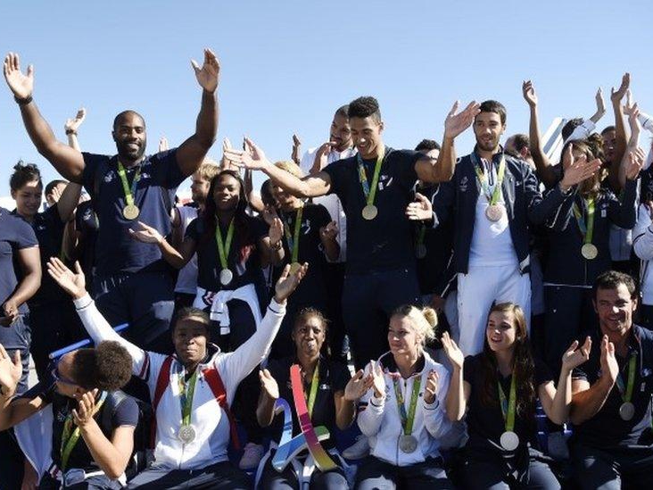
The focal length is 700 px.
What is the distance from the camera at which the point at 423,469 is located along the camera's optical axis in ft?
15.0

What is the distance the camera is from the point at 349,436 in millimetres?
5123

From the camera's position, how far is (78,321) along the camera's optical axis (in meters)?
6.05

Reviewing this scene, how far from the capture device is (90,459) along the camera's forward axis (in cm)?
455

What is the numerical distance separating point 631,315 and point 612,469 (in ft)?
3.34

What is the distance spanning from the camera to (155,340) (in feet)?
17.7

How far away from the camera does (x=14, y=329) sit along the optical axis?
208 inches

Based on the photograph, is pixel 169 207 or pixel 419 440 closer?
pixel 419 440

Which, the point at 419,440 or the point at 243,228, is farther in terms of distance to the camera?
the point at 243,228

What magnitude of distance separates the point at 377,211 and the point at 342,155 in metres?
1.90

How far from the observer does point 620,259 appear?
18.6 feet

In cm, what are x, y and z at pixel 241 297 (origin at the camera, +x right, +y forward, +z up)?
(-67, 546, -41)

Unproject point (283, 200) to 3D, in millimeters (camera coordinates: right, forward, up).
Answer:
(-355, 5727, 365)

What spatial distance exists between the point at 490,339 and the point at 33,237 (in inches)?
141

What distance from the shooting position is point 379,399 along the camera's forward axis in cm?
455

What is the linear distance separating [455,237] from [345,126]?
6.65 feet

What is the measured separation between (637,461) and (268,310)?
2.63 m

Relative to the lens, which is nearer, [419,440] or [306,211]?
[419,440]

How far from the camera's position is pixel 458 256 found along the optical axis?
5.35 metres

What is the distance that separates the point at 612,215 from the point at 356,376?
2.45 metres

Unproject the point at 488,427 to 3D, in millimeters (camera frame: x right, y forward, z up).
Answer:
(1069, 4663, -1209)
